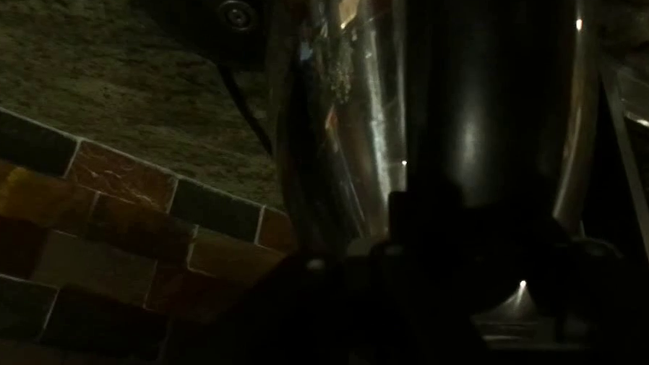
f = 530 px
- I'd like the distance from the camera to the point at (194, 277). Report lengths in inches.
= 21.3
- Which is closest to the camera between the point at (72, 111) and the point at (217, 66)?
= point at (217, 66)
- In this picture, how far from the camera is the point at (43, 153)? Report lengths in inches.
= 20.0
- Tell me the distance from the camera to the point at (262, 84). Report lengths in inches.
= 17.3
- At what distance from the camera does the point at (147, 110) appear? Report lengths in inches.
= 19.2
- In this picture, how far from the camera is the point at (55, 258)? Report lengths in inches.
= 18.9
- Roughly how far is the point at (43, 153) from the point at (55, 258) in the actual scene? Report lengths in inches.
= 3.9
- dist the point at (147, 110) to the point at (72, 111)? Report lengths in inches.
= 2.8
